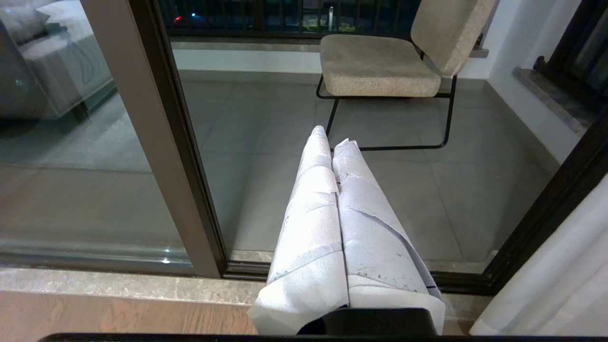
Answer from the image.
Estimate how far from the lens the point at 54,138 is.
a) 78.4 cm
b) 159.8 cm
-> b
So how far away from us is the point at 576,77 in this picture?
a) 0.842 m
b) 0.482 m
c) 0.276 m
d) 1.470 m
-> d
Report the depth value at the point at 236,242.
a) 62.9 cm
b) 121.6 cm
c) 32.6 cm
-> b
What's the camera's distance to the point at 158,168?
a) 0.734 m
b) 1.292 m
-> a
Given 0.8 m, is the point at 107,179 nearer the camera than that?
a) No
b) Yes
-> a
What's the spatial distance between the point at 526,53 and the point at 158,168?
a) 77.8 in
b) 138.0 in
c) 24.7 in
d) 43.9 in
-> a
